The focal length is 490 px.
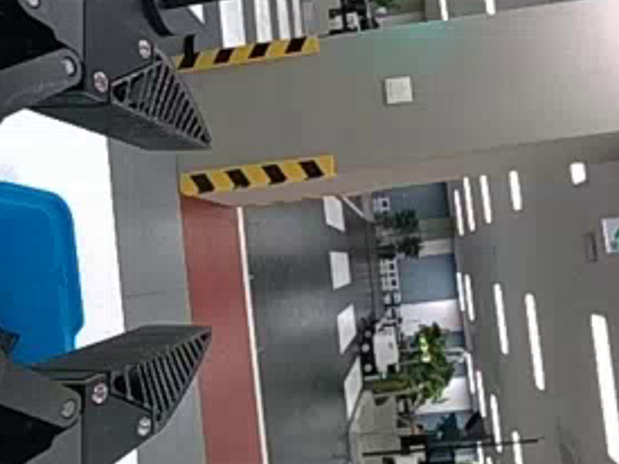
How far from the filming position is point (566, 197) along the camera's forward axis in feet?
14.459

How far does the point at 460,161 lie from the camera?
8.049 feet

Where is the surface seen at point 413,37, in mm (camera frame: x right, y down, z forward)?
(511, -958, 2355)

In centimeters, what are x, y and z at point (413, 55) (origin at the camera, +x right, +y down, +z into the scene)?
(50.9, -86.6, 234.9)

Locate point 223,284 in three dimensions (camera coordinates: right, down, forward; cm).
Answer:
(-52.7, 33.5, 317.9)

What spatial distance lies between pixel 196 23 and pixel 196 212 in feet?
3.867

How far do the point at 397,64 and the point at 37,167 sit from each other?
2.096 metres

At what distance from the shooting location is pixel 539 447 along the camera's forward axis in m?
6.204

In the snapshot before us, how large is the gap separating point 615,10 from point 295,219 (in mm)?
3627

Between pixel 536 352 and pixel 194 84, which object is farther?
pixel 536 352

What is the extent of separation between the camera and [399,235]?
34.251 feet

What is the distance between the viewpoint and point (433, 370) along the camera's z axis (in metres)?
8.896

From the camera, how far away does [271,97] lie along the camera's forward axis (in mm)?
2486

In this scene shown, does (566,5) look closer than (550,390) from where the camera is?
Yes

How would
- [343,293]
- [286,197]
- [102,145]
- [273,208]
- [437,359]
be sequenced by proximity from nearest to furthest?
[102,145] → [286,197] → [273,208] → [343,293] → [437,359]

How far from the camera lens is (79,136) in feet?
2.024

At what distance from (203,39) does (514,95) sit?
197.2 centimetres

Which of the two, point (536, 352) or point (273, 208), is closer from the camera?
point (273, 208)

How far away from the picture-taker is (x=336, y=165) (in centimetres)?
239.3

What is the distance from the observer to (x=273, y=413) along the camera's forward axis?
374.4cm

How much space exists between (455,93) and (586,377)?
350.5cm

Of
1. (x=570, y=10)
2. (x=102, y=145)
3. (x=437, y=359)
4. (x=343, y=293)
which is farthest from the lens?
(x=437, y=359)

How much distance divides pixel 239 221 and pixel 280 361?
1.274 meters
